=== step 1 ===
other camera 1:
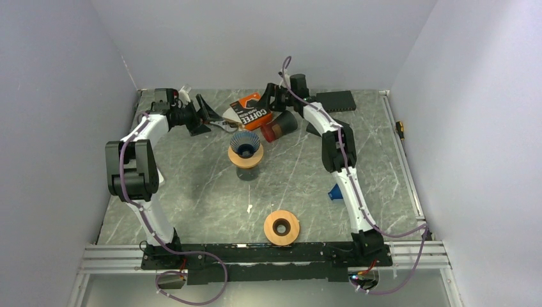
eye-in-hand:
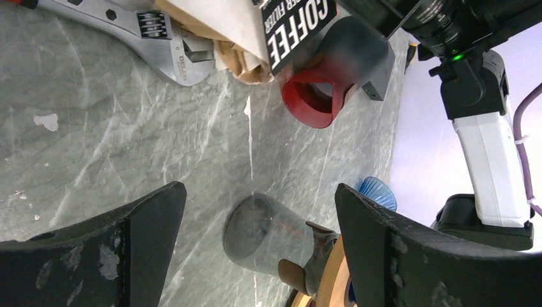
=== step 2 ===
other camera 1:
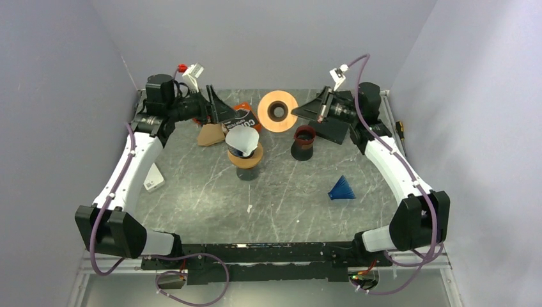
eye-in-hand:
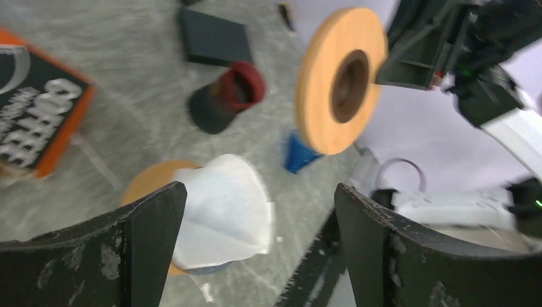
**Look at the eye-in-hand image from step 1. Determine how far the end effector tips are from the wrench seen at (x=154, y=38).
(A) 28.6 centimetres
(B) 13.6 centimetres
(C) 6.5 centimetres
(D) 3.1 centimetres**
(B)

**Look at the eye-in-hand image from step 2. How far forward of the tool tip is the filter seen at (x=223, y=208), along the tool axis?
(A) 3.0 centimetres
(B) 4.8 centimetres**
(A)

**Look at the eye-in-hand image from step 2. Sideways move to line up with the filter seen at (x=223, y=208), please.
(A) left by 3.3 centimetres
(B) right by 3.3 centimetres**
(A)

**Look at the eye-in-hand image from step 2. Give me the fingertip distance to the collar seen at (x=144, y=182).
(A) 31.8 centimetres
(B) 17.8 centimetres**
(B)

